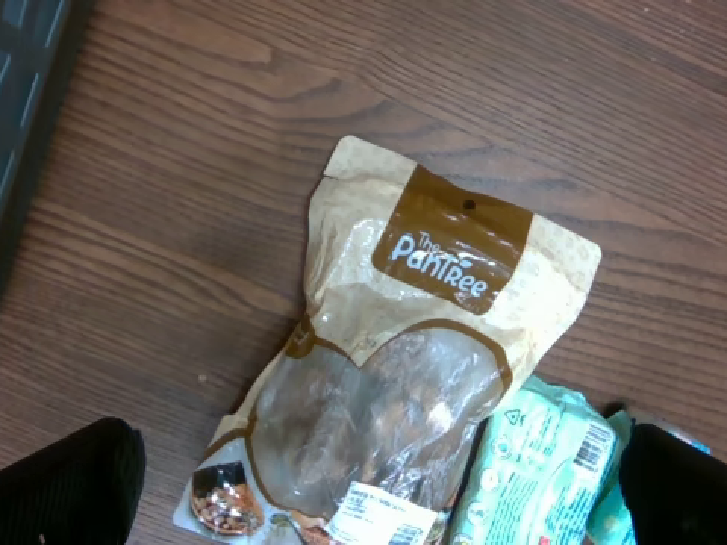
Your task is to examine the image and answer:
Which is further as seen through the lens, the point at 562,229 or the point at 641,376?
the point at 641,376

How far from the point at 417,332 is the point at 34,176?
0.21 m

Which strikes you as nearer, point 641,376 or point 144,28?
point 144,28

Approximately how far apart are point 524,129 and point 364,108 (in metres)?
0.09

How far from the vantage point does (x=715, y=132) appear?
0.934 feet

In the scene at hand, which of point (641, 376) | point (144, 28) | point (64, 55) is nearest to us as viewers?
point (64, 55)

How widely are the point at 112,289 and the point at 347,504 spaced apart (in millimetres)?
169

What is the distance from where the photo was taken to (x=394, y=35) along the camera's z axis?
0.892 feet

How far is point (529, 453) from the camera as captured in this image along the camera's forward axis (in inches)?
10.50

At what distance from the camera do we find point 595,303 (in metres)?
0.29

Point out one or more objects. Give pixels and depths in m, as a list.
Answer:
- brown snack pouch [412,364]: 0.246 m

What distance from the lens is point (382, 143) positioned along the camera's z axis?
10.81 inches

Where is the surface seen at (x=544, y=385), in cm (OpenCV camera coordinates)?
(10.4, 6.5, 28.0)

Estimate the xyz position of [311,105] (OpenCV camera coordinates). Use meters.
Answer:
(-0.029, -0.092, 0.271)

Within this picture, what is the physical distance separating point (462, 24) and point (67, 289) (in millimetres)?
262

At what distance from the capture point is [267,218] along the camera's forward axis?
0.27 meters

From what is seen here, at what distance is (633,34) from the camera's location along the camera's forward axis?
0.28 meters

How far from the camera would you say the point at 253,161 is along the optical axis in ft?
0.89
